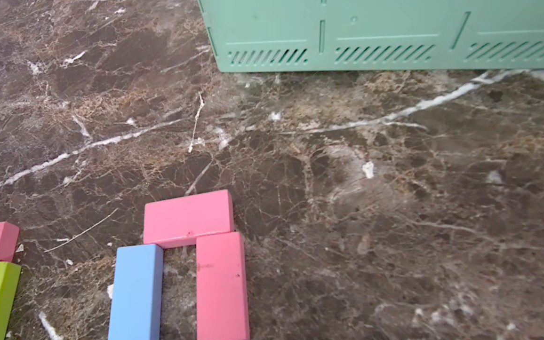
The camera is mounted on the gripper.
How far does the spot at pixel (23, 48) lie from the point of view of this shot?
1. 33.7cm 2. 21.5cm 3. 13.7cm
1
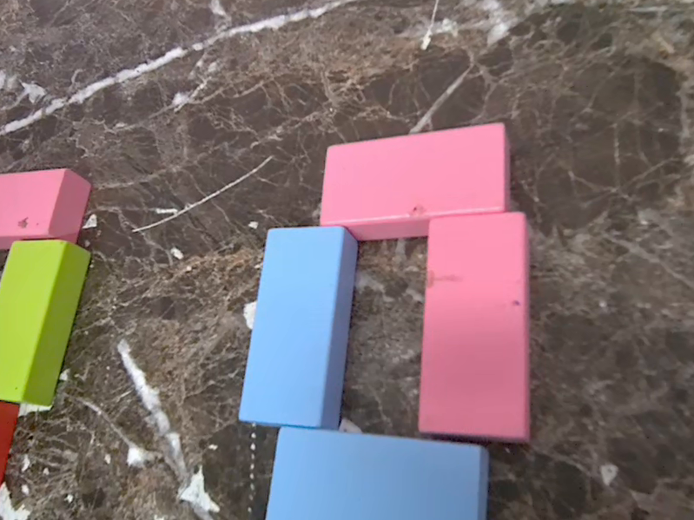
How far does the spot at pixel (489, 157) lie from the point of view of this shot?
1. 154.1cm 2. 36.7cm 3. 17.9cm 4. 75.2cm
3
